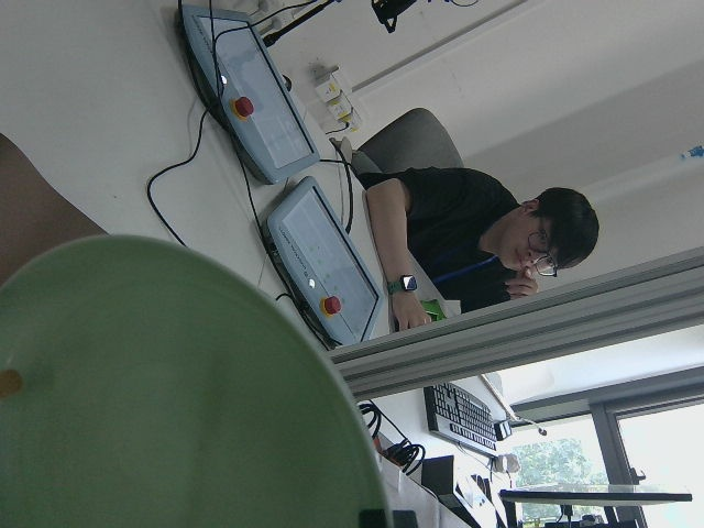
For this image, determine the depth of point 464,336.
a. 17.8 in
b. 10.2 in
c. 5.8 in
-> a
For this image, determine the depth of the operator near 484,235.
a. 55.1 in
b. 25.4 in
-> a
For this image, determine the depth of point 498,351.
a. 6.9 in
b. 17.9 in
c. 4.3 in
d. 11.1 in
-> b
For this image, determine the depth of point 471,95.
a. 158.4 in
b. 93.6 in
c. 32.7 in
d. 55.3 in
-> b
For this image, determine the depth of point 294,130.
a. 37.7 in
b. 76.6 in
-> a
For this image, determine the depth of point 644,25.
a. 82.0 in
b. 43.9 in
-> a
